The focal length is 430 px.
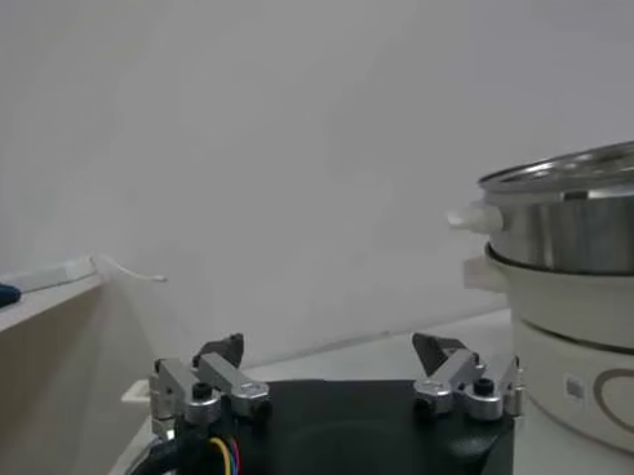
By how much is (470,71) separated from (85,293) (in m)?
0.69

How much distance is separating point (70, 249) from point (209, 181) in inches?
9.74

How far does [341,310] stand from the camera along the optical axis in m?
0.69

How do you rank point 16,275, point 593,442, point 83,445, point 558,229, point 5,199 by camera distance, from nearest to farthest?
point 558,229, point 593,442, point 16,275, point 5,199, point 83,445

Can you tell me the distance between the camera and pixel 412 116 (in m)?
0.66

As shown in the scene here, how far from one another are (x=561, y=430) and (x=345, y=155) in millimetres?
445

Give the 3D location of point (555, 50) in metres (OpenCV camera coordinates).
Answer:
(0.364, -0.284, 0.661)

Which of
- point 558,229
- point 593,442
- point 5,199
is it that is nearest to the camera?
point 558,229

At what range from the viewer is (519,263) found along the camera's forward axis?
371mm

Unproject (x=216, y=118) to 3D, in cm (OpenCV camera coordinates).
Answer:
(-15.4, -18.1, 64.6)

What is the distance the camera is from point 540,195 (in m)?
0.34

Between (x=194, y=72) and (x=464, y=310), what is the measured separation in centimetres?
56.0

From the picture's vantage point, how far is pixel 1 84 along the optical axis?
0.63 m

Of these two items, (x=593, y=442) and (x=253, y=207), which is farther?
(x=253, y=207)

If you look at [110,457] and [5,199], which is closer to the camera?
[5,199]

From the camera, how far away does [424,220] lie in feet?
2.22

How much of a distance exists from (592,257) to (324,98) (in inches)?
17.64

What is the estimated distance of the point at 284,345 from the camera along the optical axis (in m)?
0.69

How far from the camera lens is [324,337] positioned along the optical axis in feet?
2.26

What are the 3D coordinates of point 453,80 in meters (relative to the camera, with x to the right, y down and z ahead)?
(0.208, -0.239, 0.658)

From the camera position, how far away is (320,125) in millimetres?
655

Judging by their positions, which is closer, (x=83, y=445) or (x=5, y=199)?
(x=5, y=199)

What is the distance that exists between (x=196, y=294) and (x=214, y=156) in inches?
8.65
